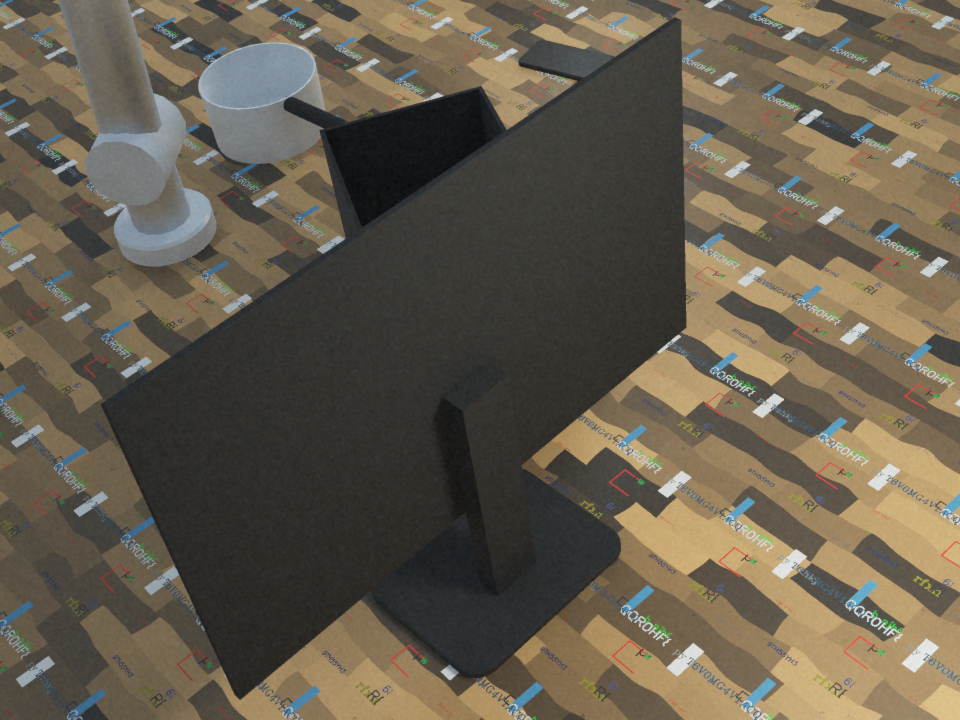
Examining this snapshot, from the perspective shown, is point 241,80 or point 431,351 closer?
point 431,351

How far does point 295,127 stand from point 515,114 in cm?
31.5

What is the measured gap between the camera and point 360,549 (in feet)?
3.87

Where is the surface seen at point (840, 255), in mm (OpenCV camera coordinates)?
(439, -127, 1643)

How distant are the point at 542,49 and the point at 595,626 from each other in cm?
103.1

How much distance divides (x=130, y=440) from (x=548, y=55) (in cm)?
125.7

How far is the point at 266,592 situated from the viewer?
1.11 m

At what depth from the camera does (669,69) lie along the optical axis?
1.18 metres

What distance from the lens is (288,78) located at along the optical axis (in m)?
2.01

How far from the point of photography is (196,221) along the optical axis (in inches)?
70.45

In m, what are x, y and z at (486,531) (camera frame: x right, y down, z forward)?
(0.006, 0.161, 1.262)

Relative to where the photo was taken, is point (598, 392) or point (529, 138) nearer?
point (529, 138)

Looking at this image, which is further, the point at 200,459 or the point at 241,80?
the point at 241,80

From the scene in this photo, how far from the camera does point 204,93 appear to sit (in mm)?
1935

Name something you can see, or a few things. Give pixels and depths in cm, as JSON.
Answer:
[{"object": "phone", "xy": [562, 60], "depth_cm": 200.9}, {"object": "pot", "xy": [260, 86], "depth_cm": 202.2}]

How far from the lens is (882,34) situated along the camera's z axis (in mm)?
1971

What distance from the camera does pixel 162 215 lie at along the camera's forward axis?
69.34 inches

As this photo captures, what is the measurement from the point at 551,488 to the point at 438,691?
0.26 metres
